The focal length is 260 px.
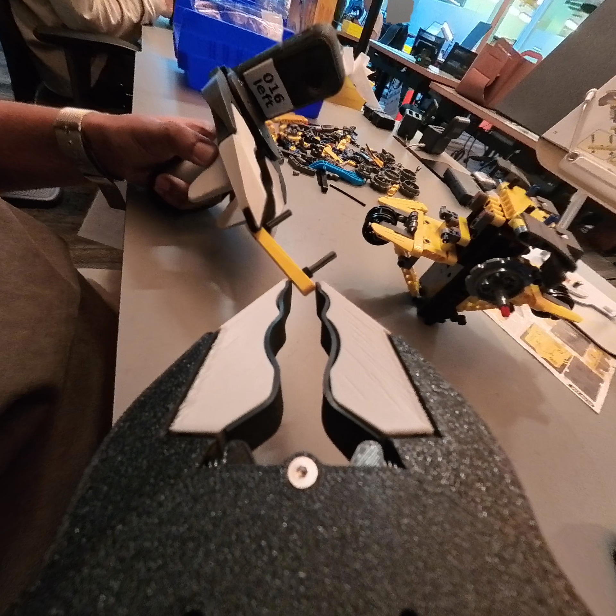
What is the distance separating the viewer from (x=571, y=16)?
407.5 centimetres

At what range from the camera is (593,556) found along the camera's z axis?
0.171 metres

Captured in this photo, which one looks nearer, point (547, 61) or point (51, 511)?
point (51, 511)

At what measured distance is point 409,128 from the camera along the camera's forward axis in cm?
68.8

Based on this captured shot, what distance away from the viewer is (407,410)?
0.068m

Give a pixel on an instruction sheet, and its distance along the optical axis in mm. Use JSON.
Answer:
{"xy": [550, 350], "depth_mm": 300}

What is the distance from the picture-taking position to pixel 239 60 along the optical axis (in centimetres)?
46.7

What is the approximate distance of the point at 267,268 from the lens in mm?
251

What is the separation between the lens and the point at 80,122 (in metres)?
0.208

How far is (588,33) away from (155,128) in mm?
561

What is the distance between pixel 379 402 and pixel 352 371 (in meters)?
0.013

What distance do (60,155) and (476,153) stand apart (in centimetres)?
491.7

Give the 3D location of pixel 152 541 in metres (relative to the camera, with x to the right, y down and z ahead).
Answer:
(-0.026, 0.039, 0.043)

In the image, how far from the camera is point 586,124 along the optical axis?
0.324 meters

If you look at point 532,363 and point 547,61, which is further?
point 547,61

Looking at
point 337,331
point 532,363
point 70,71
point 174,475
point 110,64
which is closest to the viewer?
point 174,475

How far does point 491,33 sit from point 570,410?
7399mm

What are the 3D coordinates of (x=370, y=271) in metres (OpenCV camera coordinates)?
(0.072, -0.042, 0.297)
